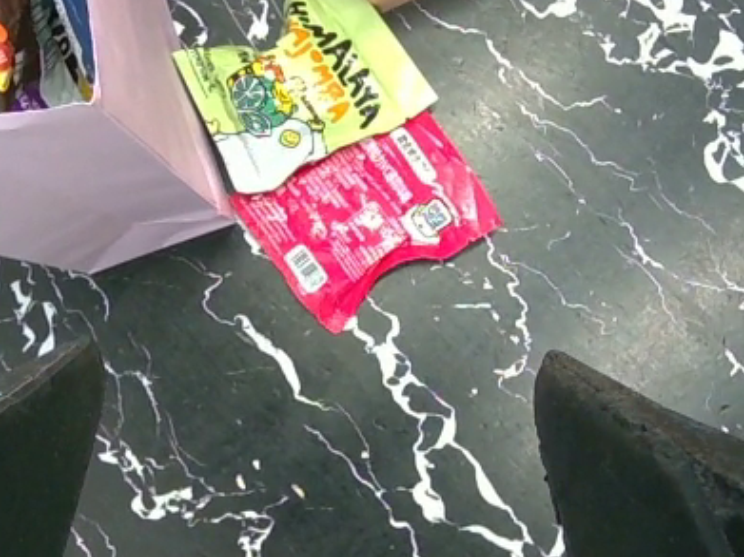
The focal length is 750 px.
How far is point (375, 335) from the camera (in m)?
0.365
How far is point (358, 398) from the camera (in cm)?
36.4
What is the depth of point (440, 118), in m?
0.368
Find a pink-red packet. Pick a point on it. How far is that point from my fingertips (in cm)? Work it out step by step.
Where the fingertips would meet: at (313, 368), depth ≈ 14.9 cm
Pink-red packet: at (394, 200), depth ≈ 35.7 cm
Forward = object depth − fingertip depth = 35.7 − 14.9 = 20.8 cm
Right of the fingertips ≈ 3.6 cm
Down from the fingertips ≈ -5.3 cm
Distance = √(forward² + right² + down²) = √(20.8² + 3.6² + (-5.3)²) = 21.8 cm
